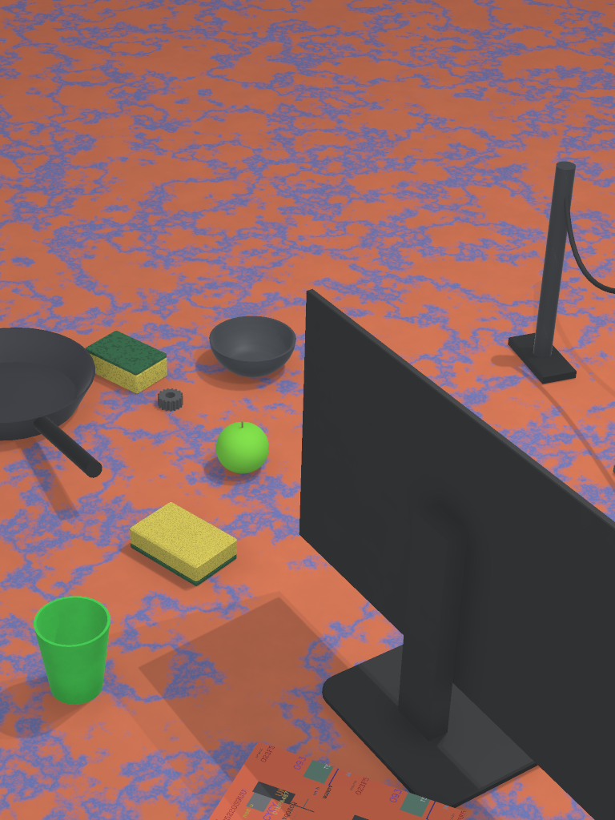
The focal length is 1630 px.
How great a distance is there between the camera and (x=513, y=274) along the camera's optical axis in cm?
257.7

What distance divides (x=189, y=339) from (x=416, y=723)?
84.4cm

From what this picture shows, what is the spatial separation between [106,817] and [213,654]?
0.259 m

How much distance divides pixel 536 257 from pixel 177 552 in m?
0.963

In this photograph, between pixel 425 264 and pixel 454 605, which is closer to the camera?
pixel 454 605

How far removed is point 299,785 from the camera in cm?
164.5

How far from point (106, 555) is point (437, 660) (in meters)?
0.499

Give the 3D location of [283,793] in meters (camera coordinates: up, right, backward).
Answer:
(-0.385, -0.025, -1.635)

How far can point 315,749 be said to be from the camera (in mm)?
1716

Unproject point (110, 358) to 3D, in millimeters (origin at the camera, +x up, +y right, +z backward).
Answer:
(72, -274, -2271)

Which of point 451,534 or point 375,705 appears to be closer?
point 451,534

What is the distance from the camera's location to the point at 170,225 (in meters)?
2.683

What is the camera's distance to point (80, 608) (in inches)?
69.63

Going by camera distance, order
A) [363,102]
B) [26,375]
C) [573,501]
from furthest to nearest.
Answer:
[363,102]
[26,375]
[573,501]

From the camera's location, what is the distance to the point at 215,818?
1.605m

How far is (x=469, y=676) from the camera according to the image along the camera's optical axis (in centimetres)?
165.8

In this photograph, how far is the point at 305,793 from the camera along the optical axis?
1.636 metres
